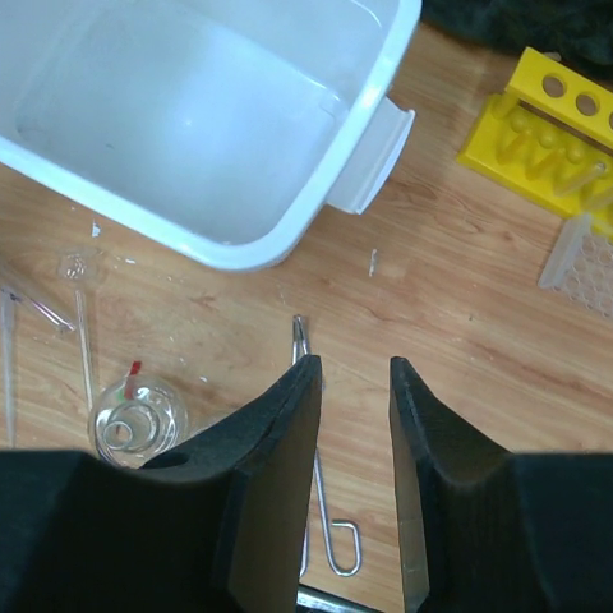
**Question:** Would the yellow holed rack @ 562,141 remain out of reach after the fingertips travel 78 centimeters straight toward it? (yes/no)
**Answer:** No

**Question:** Would the gripper's fingertips be past the white tub @ 204,121 after a 16 centimeters push forward? (yes/no)
**Answer:** No

**Question:** In this wrist camera shot, should the white tub @ 204,121 be moved to the right or to the left to line up with the gripper?
**Answer:** Right

